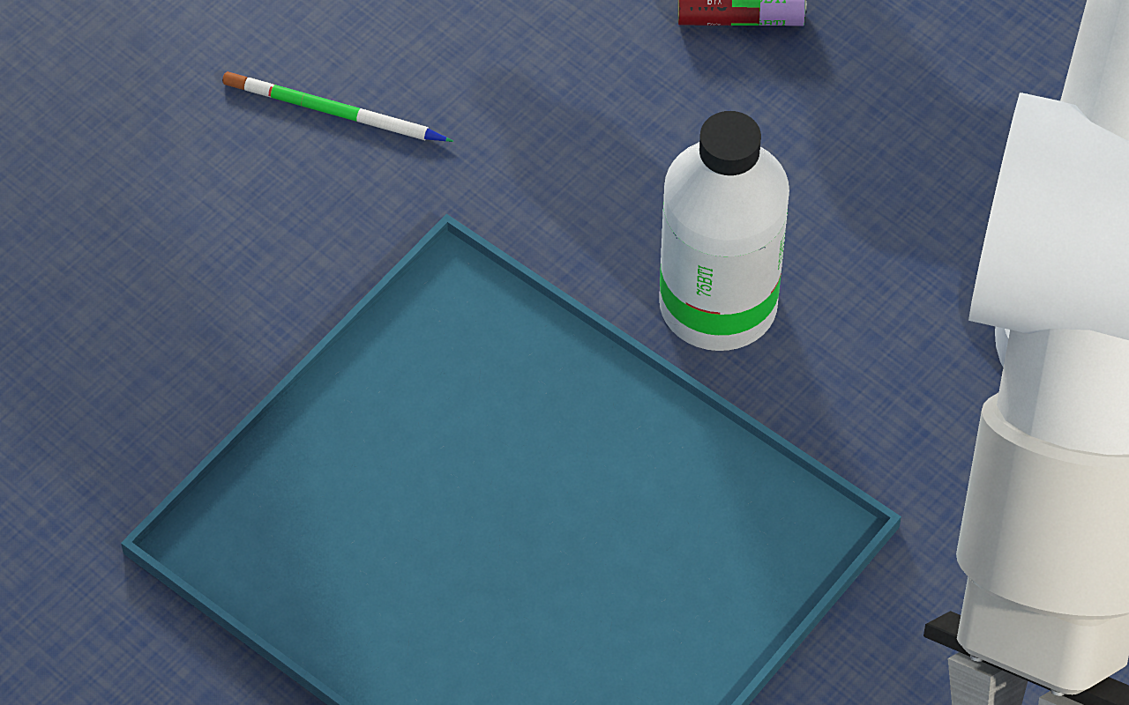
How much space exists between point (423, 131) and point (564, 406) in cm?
18.8

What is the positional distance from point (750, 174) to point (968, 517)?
48.2cm

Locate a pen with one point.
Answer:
(332,107)

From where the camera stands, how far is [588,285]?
1763 millimetres

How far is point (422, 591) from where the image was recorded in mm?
1662

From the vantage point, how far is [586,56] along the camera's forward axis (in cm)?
184.4

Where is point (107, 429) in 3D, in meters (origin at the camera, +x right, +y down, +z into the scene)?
(-0.236, 0.040, 1.716)

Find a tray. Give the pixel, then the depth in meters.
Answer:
(506, 509), 1.687 meters

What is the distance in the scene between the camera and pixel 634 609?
165.7 centimetres

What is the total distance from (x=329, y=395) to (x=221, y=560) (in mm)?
110

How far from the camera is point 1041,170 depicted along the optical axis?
3.670ft

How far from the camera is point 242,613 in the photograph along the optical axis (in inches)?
65.18

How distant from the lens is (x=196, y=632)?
165.4 cm

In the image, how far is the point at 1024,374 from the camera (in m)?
1.16

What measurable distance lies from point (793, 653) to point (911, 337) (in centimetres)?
19.8

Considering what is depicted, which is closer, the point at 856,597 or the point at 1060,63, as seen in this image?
the point at 856,597

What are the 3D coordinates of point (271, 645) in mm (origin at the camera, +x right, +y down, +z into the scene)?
(-144, 144, 1637)

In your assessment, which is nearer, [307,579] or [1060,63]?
[307,579]
